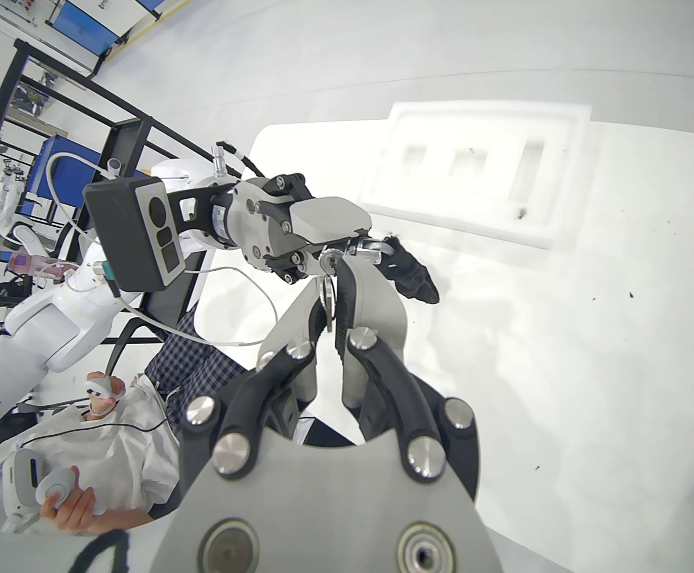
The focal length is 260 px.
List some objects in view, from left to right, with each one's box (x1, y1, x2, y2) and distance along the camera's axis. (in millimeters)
- blue box: [27, 135, 100, 208], 1441 mm
- white foam tray: [359, 101, 591, 249], 378 mm

